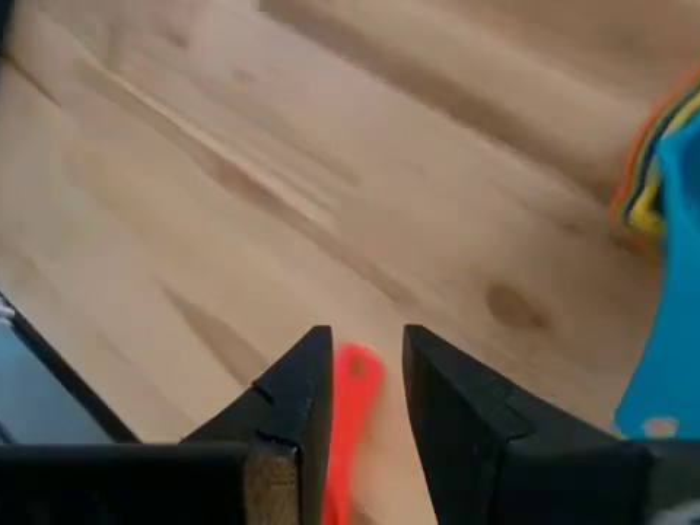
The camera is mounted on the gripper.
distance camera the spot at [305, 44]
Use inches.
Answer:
Its depth is about 10.9 inches.
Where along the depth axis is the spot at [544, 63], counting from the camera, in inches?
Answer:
Roughly 9.0 inches from the viewpoint.
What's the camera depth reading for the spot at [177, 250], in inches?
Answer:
The camera is 13.0 inches from the spot at [177, 250].
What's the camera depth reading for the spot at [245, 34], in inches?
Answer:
11.5 inches.
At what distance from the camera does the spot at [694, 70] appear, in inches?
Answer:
Approximately 8.2 inches.
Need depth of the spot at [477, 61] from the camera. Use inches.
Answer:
9.5 inches, roughly.
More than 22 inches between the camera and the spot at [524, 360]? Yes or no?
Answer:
no
